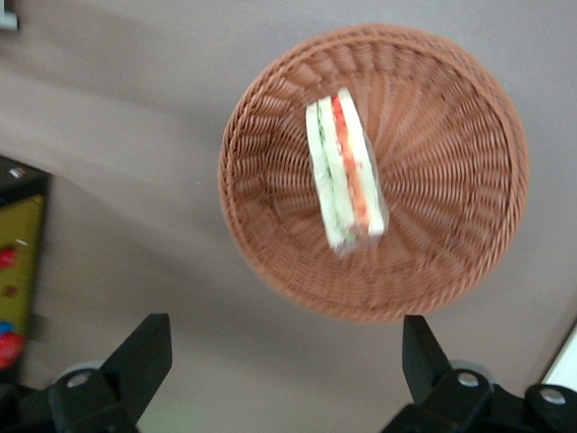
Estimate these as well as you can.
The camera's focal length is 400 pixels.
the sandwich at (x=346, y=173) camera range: 33.3 cm
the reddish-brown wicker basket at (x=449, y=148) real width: 28.9 cm
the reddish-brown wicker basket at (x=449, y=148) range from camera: 39.8 cm
